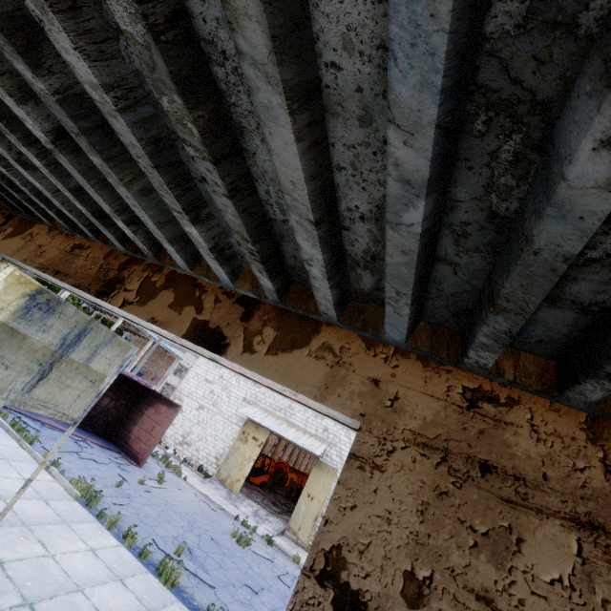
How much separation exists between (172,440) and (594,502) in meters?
24.4

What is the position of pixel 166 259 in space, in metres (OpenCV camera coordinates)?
(-1.44, -0.48, 3.17)

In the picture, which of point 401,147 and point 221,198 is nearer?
point 401,147

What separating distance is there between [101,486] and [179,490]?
515 cm

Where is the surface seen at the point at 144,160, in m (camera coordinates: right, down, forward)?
(-0.96, -0.86, 1.82)

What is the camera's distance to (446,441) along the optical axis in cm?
186

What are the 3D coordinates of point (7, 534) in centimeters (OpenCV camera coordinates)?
(-567, 434, 580)

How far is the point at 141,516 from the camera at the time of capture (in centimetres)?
964

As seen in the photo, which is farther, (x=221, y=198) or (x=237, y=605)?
(x=237, y=605)

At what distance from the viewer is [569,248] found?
1044 mm

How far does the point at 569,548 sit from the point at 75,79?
3.63m

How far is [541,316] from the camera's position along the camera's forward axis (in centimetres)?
157

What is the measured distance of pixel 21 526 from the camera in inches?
245

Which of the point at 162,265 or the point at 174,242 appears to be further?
the point at 162,265

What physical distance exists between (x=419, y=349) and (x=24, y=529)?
8.74 metres

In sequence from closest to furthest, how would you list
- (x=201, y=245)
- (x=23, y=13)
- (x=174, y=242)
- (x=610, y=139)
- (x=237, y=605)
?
(x=610, y=139), (x=23, y=13), (x=201, y=245), (x=174, y=242), (x=237, y=605)

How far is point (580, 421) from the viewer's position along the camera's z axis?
1780 mm

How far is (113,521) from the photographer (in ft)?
26.3

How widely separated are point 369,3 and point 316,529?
69.3ft

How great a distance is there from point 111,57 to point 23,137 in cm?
166

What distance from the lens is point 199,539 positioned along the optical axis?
33.8 ft

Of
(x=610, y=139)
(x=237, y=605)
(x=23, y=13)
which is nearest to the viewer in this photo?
(x=610, y=139)

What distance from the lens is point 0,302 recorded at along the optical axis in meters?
4.52
